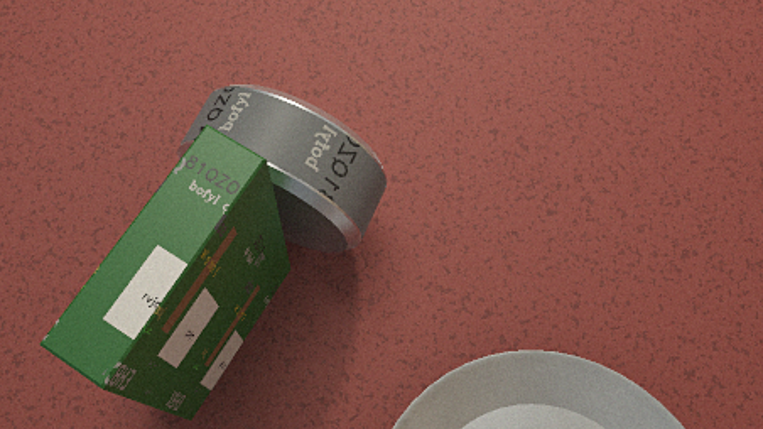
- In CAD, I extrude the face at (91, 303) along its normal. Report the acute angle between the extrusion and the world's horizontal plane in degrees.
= 90
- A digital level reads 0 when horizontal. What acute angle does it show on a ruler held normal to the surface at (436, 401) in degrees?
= 65
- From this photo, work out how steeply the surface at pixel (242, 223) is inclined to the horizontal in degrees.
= 90
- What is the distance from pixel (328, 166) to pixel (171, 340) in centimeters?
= 8.7
